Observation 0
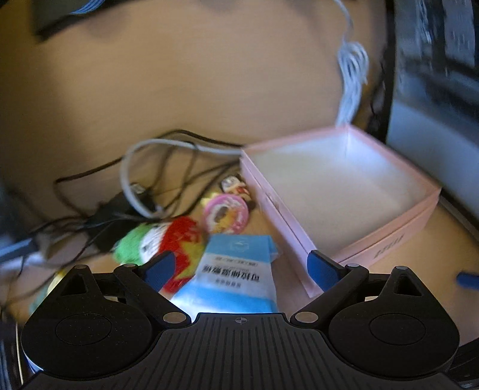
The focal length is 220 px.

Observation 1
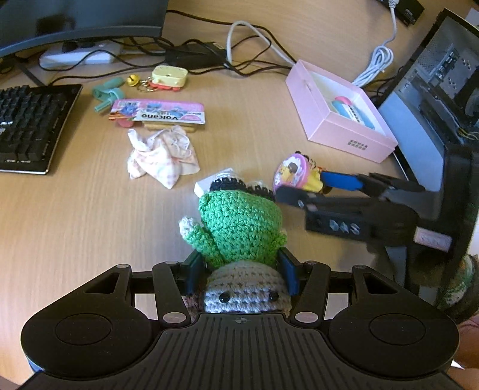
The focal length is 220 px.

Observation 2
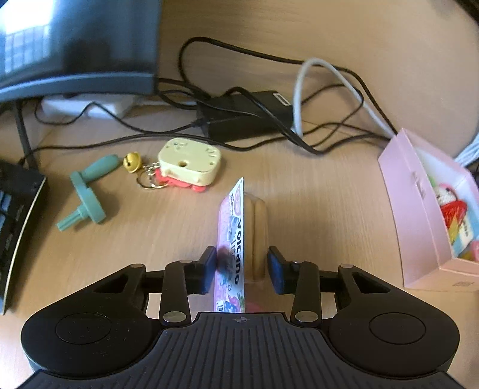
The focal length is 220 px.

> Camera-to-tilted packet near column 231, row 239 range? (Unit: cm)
12.7 centimetres
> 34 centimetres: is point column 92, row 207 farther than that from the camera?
nope
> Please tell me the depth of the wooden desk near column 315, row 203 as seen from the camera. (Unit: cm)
21.4 centimetres
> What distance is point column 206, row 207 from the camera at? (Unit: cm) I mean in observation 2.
19.2 centimetres
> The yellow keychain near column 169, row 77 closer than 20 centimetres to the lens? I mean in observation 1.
nope
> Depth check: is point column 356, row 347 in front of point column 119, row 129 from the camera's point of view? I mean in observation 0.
yep
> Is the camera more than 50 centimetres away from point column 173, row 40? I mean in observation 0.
nope
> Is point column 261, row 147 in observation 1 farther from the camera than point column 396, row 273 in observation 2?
yep
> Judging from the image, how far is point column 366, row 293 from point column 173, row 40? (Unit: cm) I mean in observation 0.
30.9 centimetres
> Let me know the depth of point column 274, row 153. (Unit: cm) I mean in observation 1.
30.3 centimetres
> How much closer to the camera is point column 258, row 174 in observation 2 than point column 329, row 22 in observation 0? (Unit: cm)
3.6 centimetres
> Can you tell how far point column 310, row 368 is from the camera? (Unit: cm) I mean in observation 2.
4.2 centimetres
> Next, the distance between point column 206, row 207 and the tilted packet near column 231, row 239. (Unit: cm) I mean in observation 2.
7.2 centimetres
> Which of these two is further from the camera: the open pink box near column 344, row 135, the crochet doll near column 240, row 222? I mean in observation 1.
the open pink box
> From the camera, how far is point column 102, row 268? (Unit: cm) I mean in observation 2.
14.3 centimetres
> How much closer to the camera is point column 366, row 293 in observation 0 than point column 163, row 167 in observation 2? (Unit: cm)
10.9 centimetres
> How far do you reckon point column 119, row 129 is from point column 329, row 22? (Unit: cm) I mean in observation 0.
36.3 centimetres
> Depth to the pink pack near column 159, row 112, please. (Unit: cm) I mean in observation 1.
24.6 centimetres
